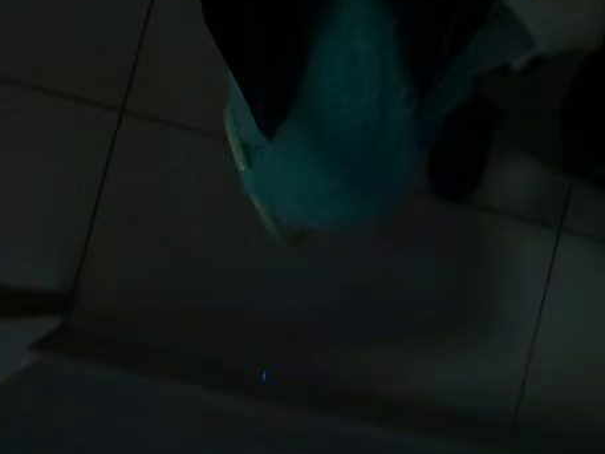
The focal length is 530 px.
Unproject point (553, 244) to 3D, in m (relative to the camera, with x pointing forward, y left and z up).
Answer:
(0.715, -0.338, -0.023)

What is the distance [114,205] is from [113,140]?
0.267ft

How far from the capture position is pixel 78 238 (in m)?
0.652

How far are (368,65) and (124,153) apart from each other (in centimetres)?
61.2

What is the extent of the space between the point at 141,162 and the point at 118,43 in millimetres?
149

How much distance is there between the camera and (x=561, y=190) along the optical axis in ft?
2.325

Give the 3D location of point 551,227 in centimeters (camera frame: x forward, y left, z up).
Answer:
(71.3, -33.4, 0.0)

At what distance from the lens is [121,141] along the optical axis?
644 millimetres

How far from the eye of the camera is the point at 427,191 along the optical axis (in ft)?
2.266

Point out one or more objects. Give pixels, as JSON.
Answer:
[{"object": "teal fluffy key fob", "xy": [338, 128]}]

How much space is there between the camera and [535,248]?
2.339ft

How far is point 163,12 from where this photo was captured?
2.065ft

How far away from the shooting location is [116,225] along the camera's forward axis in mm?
654

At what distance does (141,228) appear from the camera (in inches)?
25.87

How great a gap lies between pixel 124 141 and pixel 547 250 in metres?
0.573
